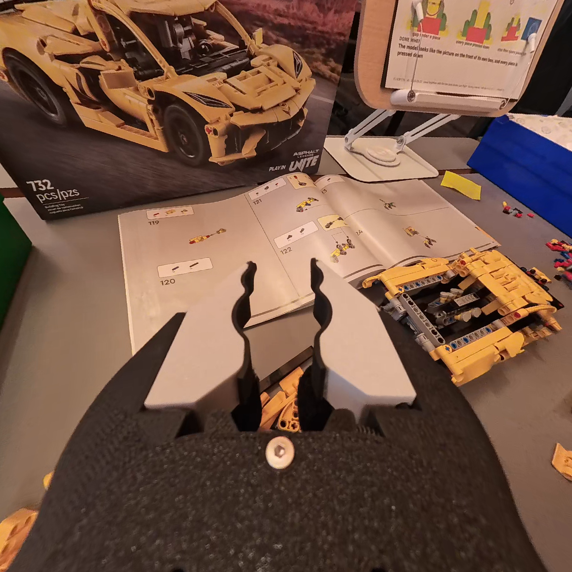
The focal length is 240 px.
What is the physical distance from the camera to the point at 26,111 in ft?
0.66

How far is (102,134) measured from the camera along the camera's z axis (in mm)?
237

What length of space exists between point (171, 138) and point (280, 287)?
20.8cm

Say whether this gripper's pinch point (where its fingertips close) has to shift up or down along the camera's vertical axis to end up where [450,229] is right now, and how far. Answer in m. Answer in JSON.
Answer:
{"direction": "up", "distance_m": 0.078}

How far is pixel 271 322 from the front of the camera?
24.1cm

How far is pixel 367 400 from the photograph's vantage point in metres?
0.06

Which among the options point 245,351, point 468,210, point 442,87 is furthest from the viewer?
point 468,210

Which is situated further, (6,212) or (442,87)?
(442,87)

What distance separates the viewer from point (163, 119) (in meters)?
0.25

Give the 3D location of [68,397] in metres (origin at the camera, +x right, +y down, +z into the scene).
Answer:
(-0.160, 0.082, 0.176)

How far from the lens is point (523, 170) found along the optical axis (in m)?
0.48

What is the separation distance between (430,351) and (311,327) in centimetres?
10.7

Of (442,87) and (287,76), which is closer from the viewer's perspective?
(287,76)

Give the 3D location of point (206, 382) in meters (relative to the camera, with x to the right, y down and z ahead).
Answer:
(-0.023, 0.027, 0.068)

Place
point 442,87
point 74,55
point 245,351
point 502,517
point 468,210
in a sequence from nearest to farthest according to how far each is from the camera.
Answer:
point 502,517
point 245,351
point 74,55
point 442,87
point 468,210

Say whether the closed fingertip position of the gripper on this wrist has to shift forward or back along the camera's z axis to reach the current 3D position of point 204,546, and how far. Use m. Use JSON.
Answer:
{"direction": "back", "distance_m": 0.114}

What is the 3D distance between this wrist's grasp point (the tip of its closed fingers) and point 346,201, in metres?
0.23

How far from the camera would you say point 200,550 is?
0.125 ft

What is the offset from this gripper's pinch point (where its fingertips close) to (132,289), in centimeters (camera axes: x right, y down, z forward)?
(-15.0, 1.8, 8.1)

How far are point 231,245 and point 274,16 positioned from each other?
0.23 metres

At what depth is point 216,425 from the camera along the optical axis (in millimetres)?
58

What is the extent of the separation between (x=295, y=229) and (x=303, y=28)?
0.703 feet

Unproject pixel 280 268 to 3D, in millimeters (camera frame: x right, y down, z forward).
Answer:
(-6, -20, 272)

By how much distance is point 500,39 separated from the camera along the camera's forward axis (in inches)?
13.54

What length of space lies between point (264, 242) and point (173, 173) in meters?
0.14

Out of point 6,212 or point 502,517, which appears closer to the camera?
point 502,517

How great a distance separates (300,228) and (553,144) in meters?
0.51
